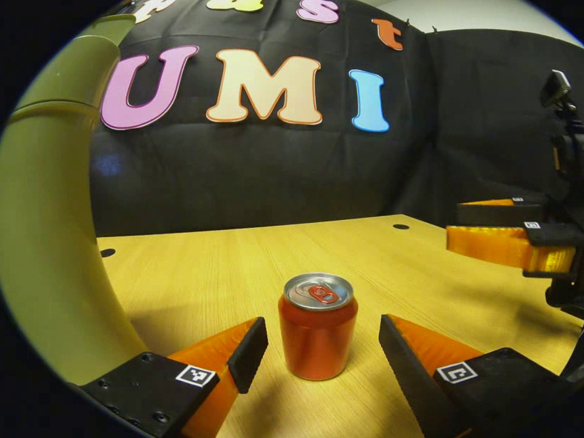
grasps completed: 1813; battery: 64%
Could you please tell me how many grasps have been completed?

1813 grasps have been completed.

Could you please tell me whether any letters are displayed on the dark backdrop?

Yes, there are.

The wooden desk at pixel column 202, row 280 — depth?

13.5 inches

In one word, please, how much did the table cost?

Unknown

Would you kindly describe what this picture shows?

A red can stands on a light wooden table between two orange and black gripper fingers, with colourful letters on a black backdrop behind it and another gripper to the right.

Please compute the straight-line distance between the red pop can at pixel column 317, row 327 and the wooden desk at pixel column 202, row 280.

10.8 inches

